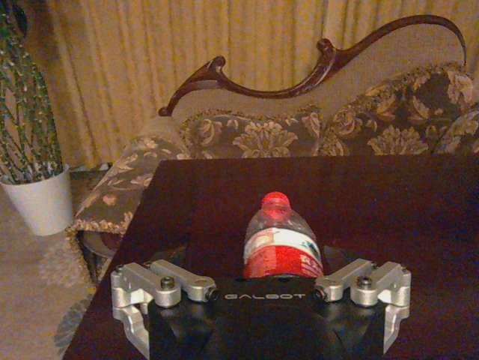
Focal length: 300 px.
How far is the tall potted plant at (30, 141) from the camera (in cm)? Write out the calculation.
Actual size: about 99.2 cm
Endpoints: (22, 45), (39, 234)
Size in the image = sqrt((39 - 22)^2 + (234 - 45)^2) = 190 px
Distance = focal length * actual size / size in the image = 300 * 99.2 / 190 = 156.6 cm
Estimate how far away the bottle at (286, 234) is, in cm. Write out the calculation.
Actual size: about 6.0 cm
Endpoints: (246, 235), (314, 234)
Size in the image = sqrt((314 - 246)^2 + (235 - 234)^2) = 68 px
Distance = focal length * actual size / size in the image = 300 * 6.0 / 68 = 26.5 cm
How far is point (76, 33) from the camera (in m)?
1.89
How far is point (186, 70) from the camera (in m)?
2.05
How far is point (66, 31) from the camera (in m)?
1.88
